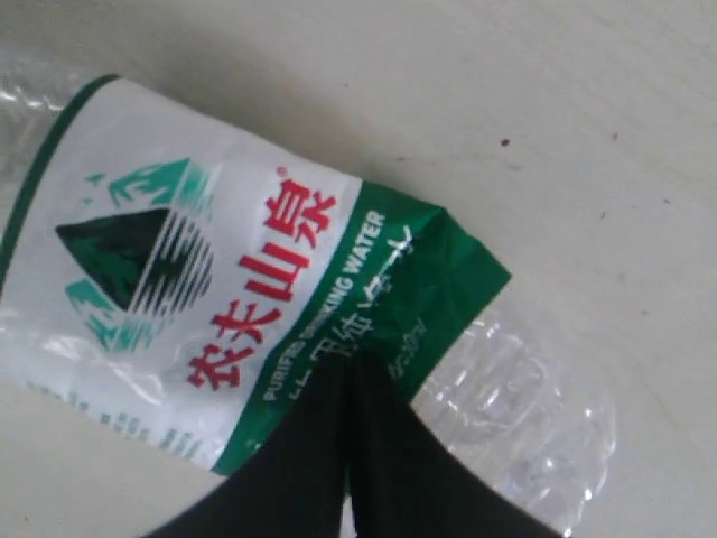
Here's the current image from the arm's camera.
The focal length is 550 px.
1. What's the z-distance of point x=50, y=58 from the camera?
122 mm
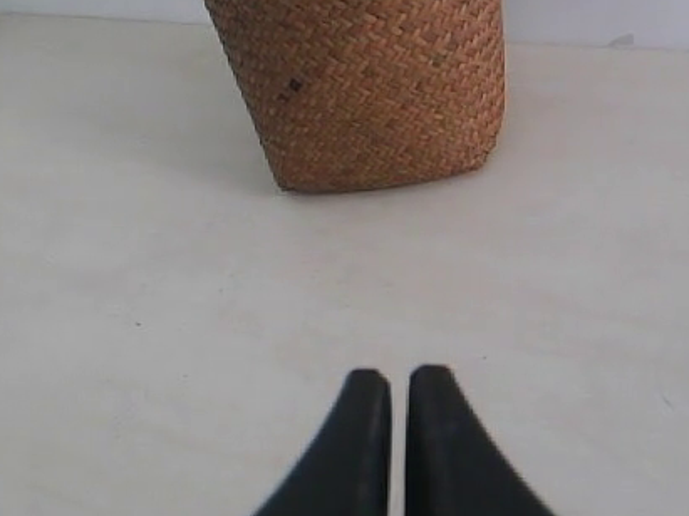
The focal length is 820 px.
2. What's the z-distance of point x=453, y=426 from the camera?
99 mm
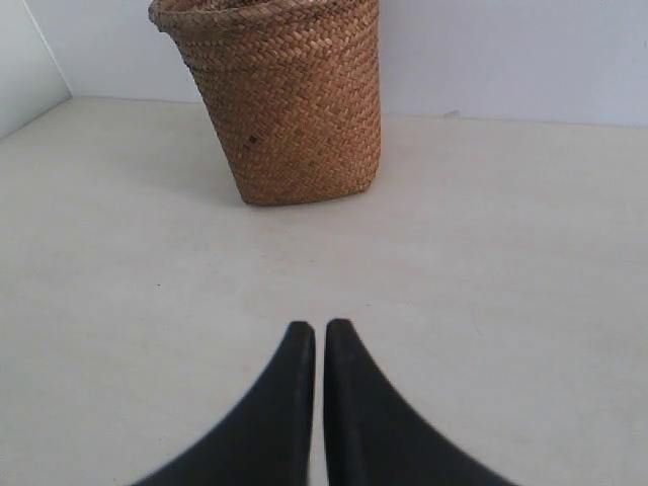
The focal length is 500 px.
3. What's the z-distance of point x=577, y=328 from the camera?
403 mm
